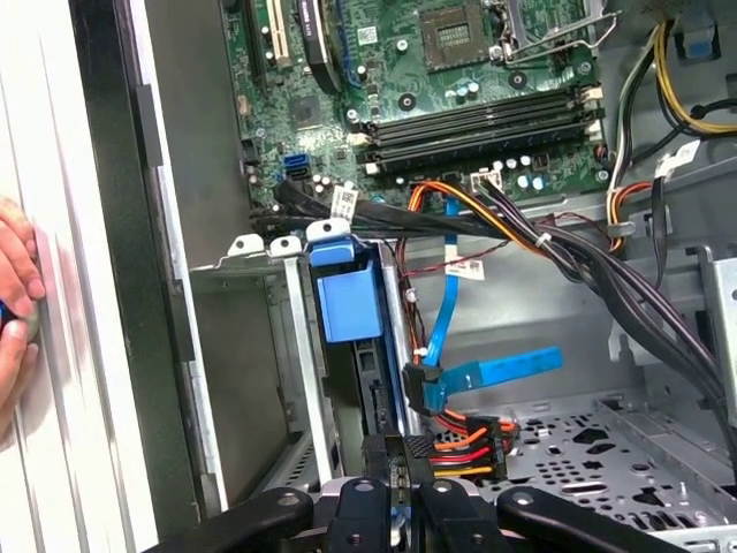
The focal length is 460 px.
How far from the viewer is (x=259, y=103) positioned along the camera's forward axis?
0.323m

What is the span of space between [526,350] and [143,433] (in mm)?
250

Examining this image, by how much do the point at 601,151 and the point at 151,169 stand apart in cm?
26.1

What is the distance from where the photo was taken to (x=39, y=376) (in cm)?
37.0

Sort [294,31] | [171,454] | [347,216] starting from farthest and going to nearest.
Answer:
[294,31] > [347,216] > [171,454]

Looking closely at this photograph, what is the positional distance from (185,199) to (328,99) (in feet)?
0.531

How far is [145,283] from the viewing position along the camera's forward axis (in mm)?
170

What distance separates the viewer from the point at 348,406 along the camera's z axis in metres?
0.185

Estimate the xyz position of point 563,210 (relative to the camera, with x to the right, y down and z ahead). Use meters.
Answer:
(0.134, -0.048, 0.307)

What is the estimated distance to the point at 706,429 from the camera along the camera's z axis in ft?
0.801

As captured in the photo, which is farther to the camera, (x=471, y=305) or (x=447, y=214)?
(x=471, y=305)

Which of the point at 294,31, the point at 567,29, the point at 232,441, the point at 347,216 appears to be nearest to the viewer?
the point at 232,441

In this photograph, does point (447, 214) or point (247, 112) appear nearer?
point (447, 214)

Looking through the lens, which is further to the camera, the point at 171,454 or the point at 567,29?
the point at 567,29

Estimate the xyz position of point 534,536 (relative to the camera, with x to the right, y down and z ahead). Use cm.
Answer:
(3.5, 5.3, 9.5)

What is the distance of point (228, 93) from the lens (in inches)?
12.38

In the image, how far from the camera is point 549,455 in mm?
258

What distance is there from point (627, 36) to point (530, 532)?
12.61 inches

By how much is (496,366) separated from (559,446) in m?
0.097

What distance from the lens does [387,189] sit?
0.311 meters

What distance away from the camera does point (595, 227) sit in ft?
1.000

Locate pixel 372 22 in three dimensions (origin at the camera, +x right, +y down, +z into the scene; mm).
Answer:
(5, -180, 315)

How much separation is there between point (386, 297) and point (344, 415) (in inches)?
1.99
